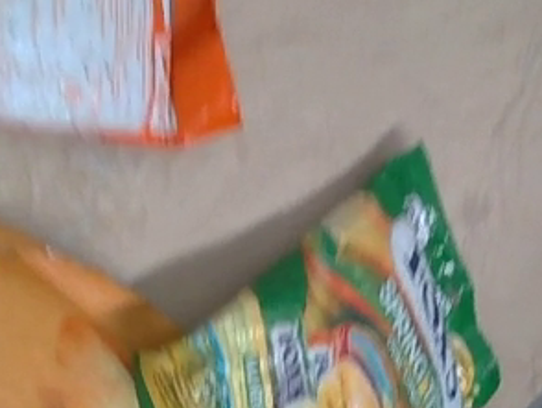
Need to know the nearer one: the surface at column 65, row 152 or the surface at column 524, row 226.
surface at column 65, row 152

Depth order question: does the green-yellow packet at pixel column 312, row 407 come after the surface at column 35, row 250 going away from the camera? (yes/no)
Yes

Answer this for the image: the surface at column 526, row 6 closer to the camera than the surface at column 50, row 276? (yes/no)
No

